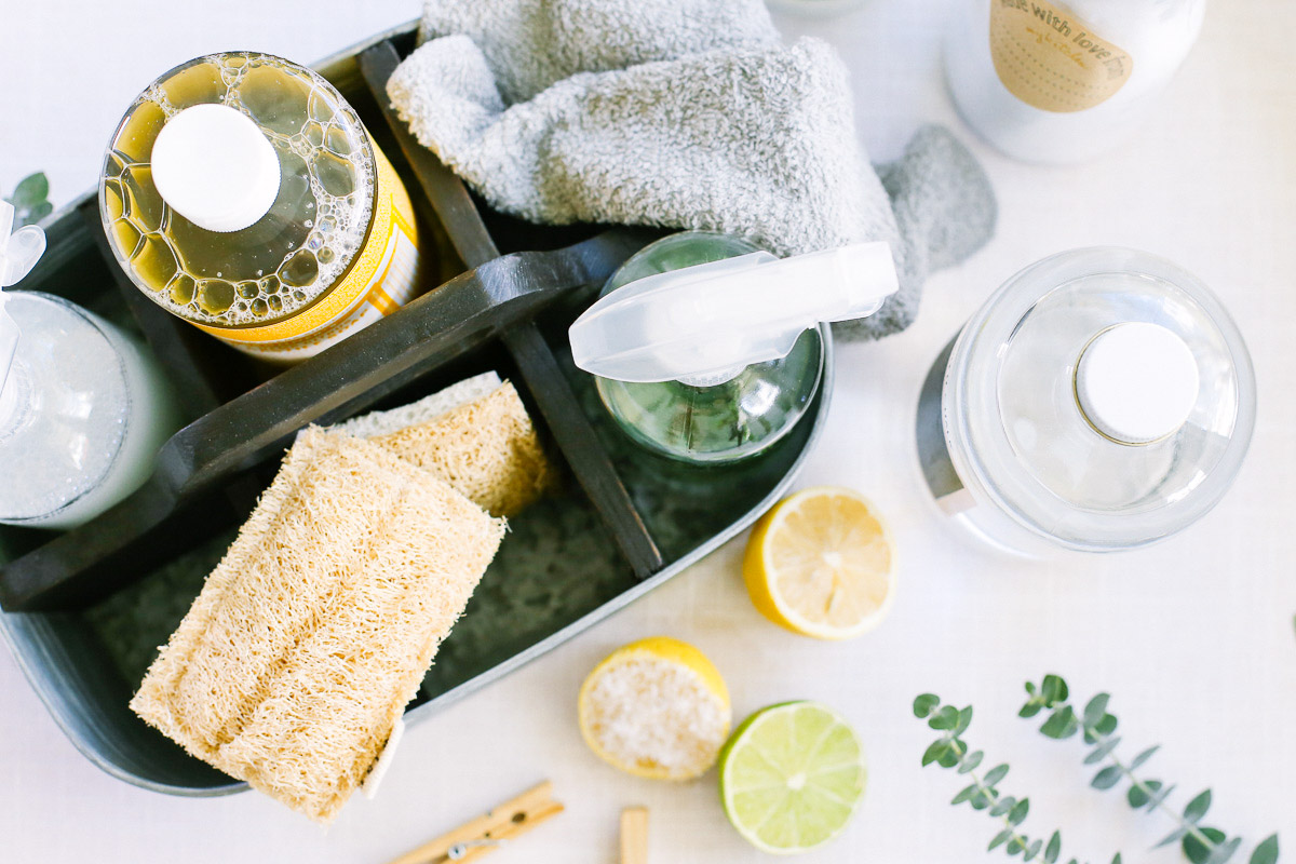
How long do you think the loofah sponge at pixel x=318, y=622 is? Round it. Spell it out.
Thirteen centimetres.
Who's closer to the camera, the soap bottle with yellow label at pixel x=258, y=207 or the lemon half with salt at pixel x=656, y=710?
The soap bottle with yellow label.
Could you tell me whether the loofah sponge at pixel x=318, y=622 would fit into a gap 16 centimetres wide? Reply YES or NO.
YES.
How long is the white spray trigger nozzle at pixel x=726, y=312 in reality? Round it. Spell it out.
Ten centimetres.
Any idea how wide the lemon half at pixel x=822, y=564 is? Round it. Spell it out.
Six centimetres.
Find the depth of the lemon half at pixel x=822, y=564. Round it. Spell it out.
Forty-six centimetres.
